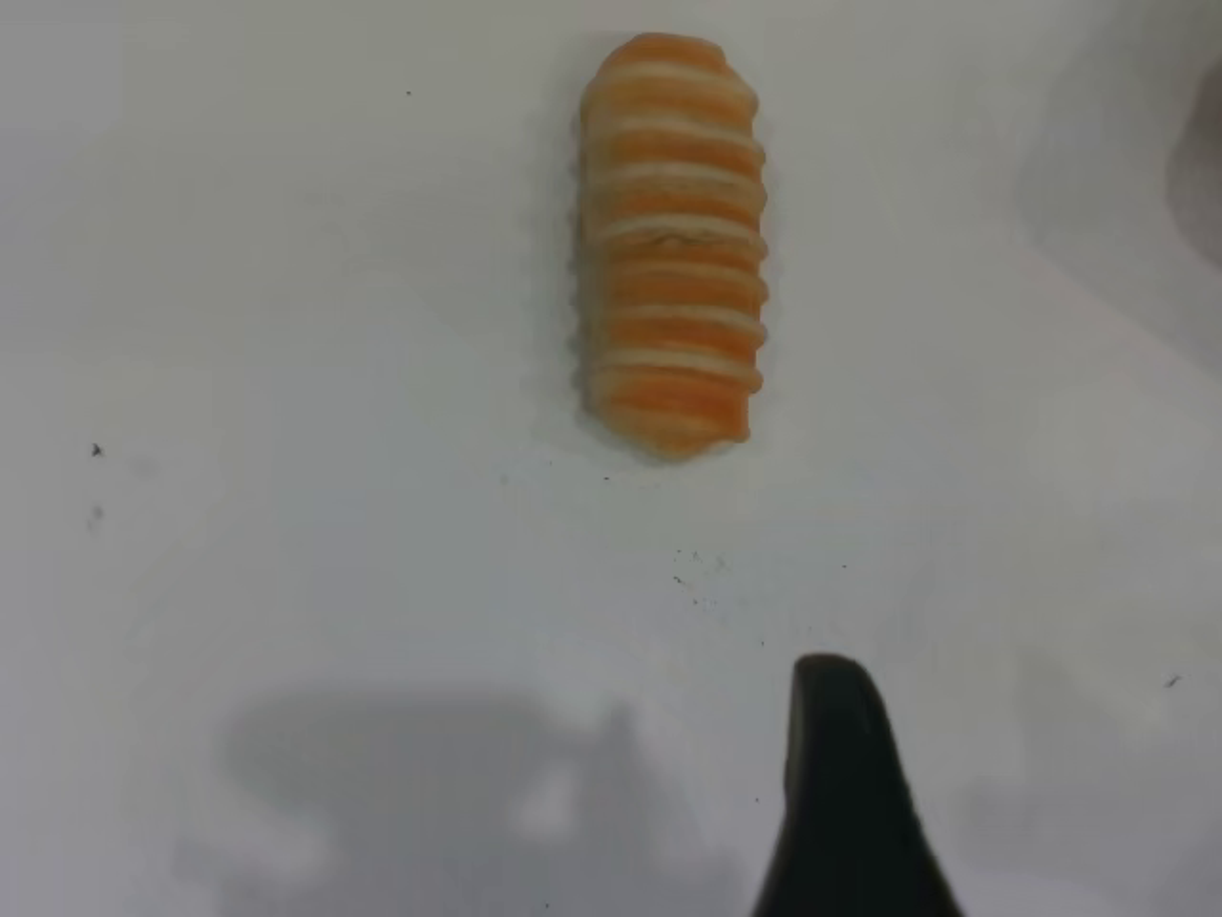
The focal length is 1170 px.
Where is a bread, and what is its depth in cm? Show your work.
Position in the image: (673, 157)
Edges: (583, 249), (765, 242)
Span in the image = √((765 - 583)² + (249 - 242)²) = 182 px
Real span ≈ 5.8 cm
Distance from the camera = focal length · real span / span in the image = 1170 · 5.8 / 182 = 37.3 cm
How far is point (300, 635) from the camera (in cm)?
34.3
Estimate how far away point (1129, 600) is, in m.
0.401
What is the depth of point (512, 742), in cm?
34.6
